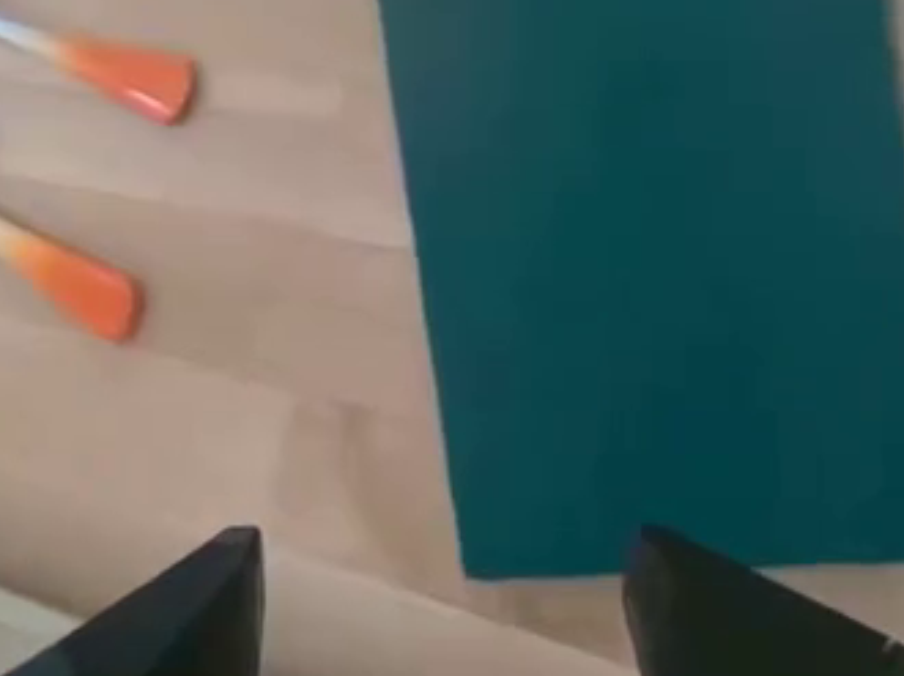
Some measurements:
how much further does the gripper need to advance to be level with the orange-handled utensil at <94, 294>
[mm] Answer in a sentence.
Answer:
The axial distance from the jaws to the orange-handled utensil at <94, 294> is 197 mm.
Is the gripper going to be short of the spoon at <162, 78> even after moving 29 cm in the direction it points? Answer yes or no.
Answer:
No
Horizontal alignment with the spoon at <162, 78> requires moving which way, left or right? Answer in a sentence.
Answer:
In the photo, the spoon at <162, 78> is found to the left of the gripper.
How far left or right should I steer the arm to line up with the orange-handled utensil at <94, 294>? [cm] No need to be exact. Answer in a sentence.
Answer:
The sideways correction needed to align the end effector with the orange-handled utensil at <94, 294> is 11 cm left.
